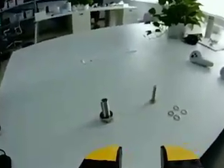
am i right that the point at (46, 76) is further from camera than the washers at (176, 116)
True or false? true
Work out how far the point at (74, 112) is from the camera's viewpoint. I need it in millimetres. 398 millimetres
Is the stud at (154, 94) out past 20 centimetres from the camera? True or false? true
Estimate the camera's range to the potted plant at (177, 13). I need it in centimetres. 82.3 centimetres
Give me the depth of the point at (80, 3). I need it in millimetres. 2958 millimetres
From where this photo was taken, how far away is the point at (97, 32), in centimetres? 108.0 centimetres
